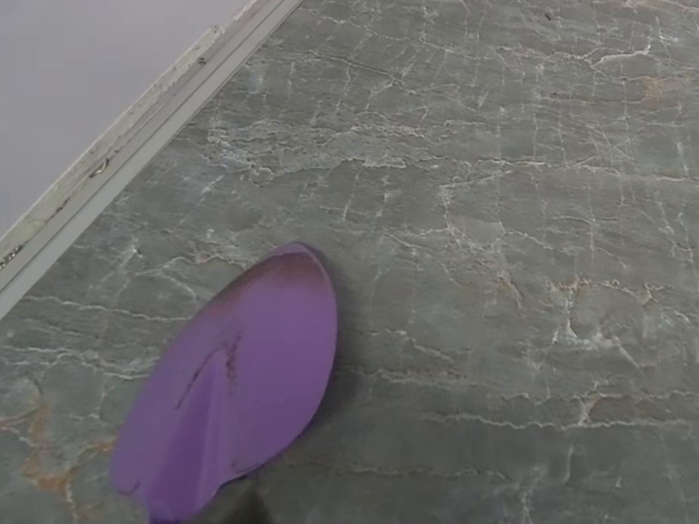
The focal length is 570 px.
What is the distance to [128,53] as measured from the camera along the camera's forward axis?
349mm

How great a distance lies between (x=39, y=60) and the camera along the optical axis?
0.310m

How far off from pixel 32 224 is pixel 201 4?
15.0 centimetres

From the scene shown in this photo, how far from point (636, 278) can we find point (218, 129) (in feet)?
0.702

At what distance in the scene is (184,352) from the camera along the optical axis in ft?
0.771

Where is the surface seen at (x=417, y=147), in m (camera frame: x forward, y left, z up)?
(0.291, -0.035, 0.054)

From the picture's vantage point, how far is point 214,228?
11.11 inches

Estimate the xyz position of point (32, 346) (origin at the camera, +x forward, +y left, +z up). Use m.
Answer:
(0.265, 0.108, -0.026)

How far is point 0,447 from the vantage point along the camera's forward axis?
24.4cm

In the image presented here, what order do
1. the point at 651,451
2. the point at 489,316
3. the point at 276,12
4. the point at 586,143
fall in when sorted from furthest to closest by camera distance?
the point at 276,12
the point at 586,143
the point at 489,316
the point at 651,451

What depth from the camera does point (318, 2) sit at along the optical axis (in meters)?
0.370

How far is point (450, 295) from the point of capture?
241 millimetres

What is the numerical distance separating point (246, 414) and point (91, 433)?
0.066 m

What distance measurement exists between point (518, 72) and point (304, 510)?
228 mm

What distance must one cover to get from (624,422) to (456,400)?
0.062m

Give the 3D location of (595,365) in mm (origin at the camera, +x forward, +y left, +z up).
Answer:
(211, -94, -39)

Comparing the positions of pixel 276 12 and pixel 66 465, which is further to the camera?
pixel 276 12

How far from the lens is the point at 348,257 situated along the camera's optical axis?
261 mm

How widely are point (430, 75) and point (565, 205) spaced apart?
4.44 inches

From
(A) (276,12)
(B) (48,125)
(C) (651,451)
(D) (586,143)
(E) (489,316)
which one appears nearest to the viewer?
(C) (651,451)

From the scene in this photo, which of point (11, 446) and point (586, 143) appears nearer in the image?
point (11, 446)

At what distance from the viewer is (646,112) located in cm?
28.0

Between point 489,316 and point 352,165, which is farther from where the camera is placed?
point 352,165
